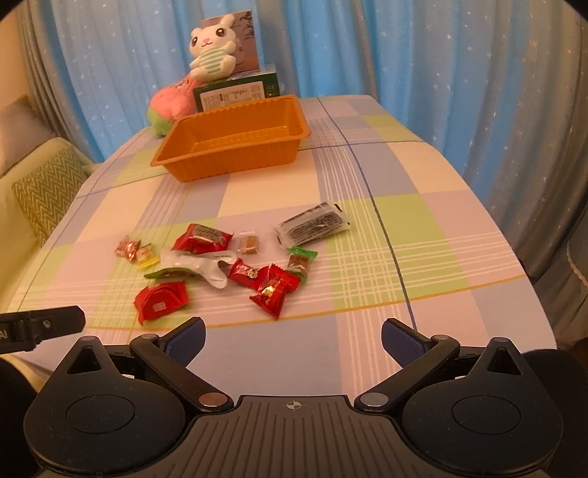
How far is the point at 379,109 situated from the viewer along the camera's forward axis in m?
0.63

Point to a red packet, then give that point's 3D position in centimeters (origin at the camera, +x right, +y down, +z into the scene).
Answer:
(161, 298), at (-13.8, 4.6, 26.0)

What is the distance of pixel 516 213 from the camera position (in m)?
0.87

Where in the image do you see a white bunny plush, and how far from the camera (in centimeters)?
(214,48), 49.9 centimeters

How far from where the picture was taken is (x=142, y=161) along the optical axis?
0.56 meters

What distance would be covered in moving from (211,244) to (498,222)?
1.23 metres

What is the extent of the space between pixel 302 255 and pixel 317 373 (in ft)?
0.41

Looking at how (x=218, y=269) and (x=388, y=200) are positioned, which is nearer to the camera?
(x=218, y=269)

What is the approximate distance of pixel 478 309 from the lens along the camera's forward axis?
0.23 metres

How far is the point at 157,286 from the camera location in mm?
263

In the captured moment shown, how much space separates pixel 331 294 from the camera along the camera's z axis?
268 mm

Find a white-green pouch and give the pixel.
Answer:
[190, 265]

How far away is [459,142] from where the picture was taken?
0.82 metres

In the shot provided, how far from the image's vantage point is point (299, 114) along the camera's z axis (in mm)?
450

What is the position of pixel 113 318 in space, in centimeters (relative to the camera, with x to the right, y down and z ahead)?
(-21.6, 7.7, 26.9)

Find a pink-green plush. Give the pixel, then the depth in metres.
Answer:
(171, 106), 0.594 metres

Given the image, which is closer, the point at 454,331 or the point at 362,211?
the point at 454,331

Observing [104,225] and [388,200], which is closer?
[388,200]

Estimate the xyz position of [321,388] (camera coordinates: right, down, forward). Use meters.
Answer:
(0.022, 0.109, 0.204)

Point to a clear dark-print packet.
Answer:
(312, 224)

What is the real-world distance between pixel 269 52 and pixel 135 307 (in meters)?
0.81

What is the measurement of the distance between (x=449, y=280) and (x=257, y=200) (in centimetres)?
27.7

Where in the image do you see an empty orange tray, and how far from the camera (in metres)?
(235, 157), 0.423 metres
